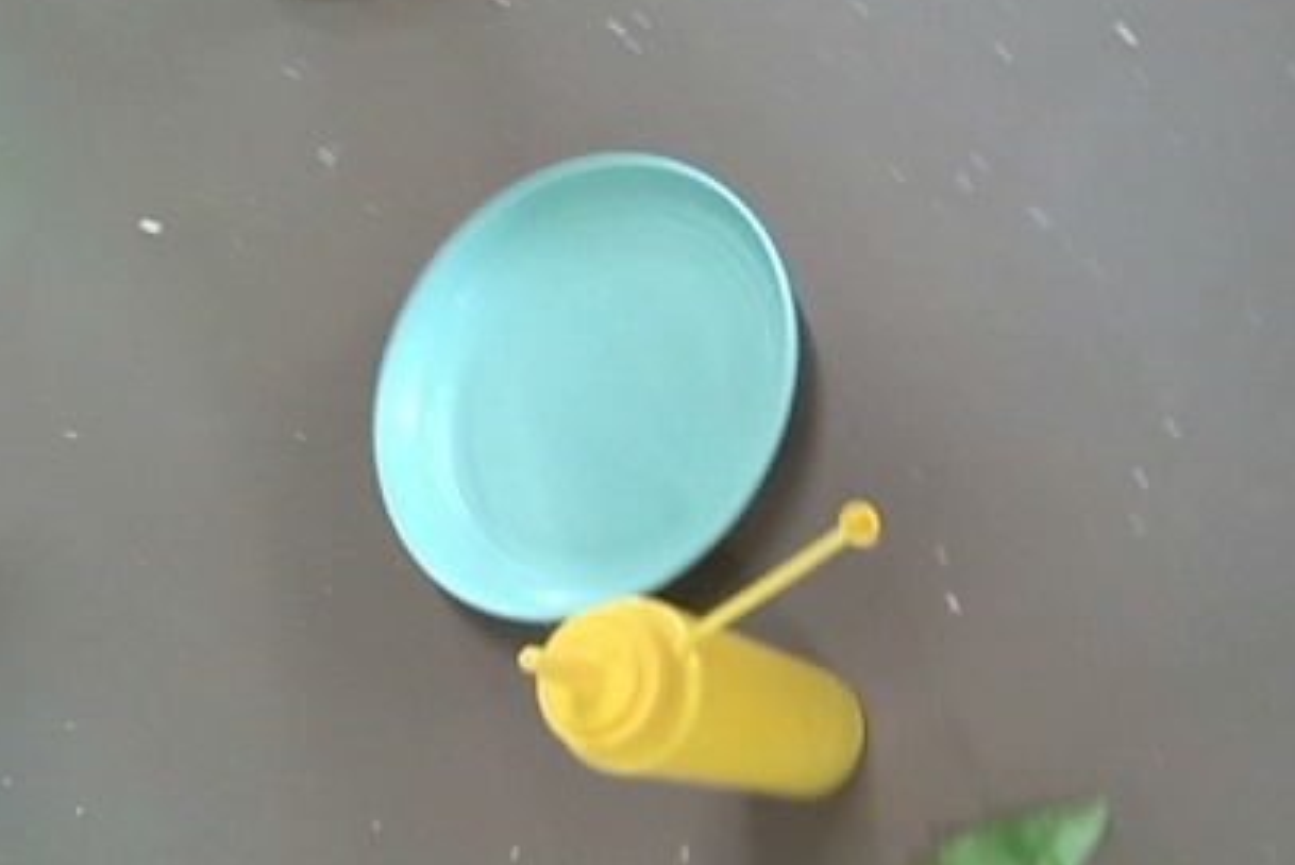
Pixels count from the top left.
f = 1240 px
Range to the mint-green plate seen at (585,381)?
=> 52.5 centimeters
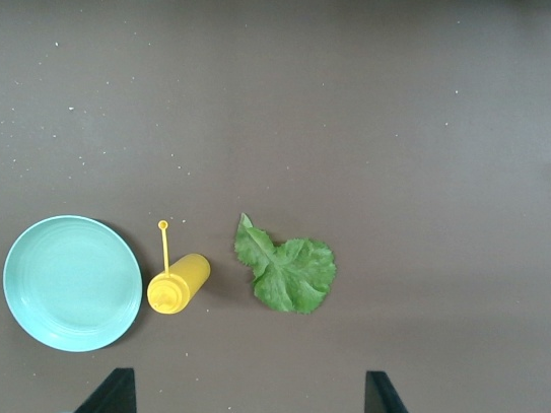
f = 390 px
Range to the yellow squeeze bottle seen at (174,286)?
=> 42.8 centimeters
